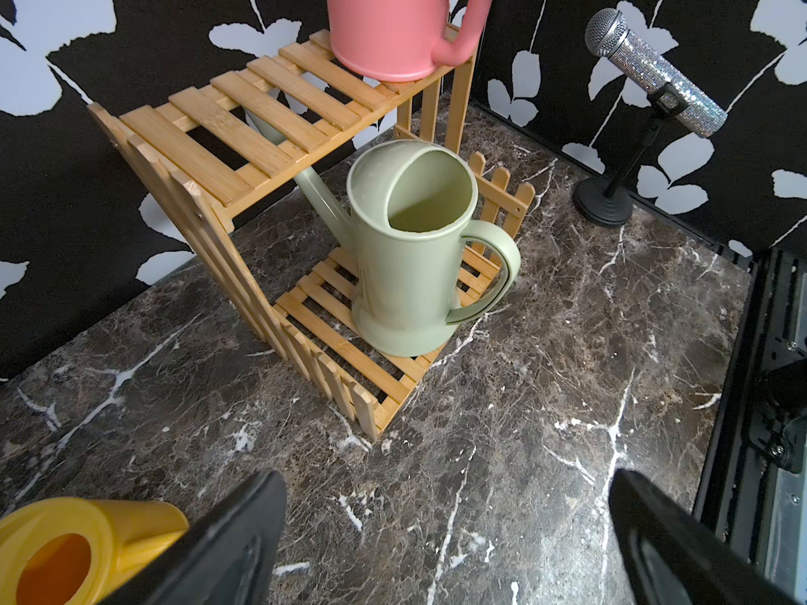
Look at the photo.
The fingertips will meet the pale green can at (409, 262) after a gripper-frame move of 0.031 m left, 0.021 m down and 0.208 m forward.
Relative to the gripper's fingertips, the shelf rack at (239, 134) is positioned 0.134 m left, 0.074 m up and 0.179 m forward.
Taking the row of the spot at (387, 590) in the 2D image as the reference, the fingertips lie above it.
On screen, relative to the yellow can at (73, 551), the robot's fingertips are higher.
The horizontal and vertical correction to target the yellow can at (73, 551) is 0.267 m left and 0.178 m down.
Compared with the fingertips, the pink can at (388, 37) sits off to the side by 0.041 m left.
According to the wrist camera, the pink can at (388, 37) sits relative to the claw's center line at 0.132 m up.
